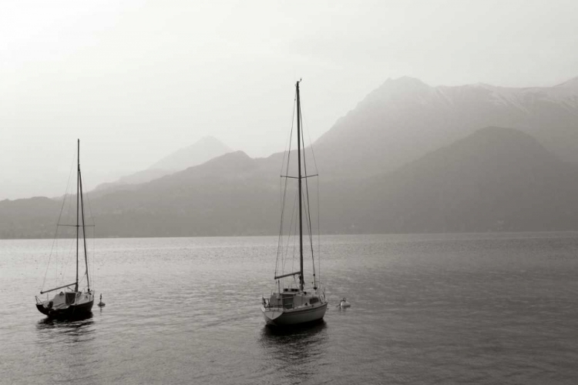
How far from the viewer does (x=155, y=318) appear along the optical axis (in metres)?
55.8

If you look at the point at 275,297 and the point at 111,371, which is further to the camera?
the point at 275,297

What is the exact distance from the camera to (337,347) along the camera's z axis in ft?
136

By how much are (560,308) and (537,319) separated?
8432 mm

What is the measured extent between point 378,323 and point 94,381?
29.5 meters

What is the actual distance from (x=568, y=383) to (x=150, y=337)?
3561cm

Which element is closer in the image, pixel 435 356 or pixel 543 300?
pixel 435 356

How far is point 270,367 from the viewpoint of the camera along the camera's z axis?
36438 mm

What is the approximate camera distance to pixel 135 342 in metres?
44.2

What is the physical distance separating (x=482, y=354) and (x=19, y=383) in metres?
35.9

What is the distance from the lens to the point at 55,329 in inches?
1992

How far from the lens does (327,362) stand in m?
37.7

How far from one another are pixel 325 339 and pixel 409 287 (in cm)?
3918

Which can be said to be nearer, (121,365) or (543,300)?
(121,365)

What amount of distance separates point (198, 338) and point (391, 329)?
63.6 ft

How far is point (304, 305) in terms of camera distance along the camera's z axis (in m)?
47.7

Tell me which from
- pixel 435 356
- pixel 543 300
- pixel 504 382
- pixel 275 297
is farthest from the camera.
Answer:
pixel 543 300

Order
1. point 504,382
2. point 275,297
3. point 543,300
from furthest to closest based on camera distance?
point 543,300 → point 275,297 → point 504,382

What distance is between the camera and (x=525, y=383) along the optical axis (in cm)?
3222

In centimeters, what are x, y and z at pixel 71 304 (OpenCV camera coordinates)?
(-2582, 1330, 5534)

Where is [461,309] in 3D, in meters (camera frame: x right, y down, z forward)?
(21.47, 14.65, 58.16)

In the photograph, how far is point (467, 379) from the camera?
33.0 metres

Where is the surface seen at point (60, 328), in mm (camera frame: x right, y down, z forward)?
(-25023, 14895, 51094)
